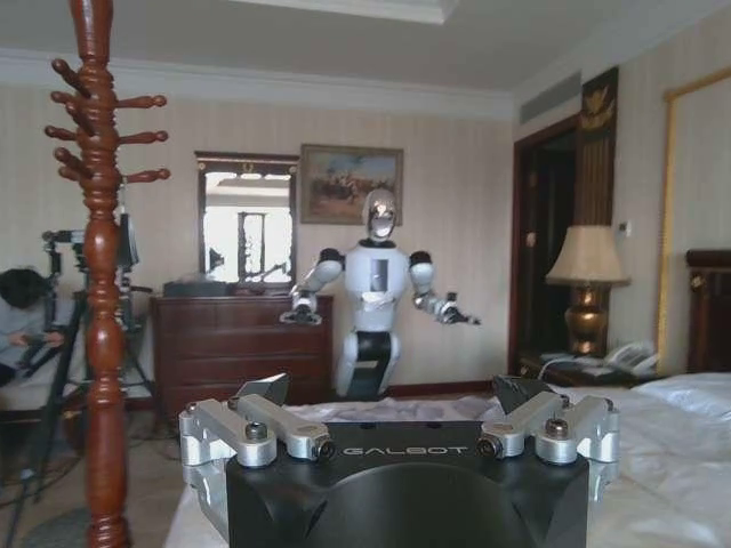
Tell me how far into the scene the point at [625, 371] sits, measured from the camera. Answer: 2.1 m or so.
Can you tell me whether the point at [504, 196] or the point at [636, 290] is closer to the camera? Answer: The point at [636, 290] is closer to the camera.
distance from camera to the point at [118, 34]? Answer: Its depth is about 2.8 m.
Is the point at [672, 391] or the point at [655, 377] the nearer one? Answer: That would be the point at [672, 391].
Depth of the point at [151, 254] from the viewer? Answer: 3.2 m or so.
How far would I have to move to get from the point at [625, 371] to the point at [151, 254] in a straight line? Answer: Looks like 3.1 m.
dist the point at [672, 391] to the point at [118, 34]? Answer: Looks like 3.5 m.
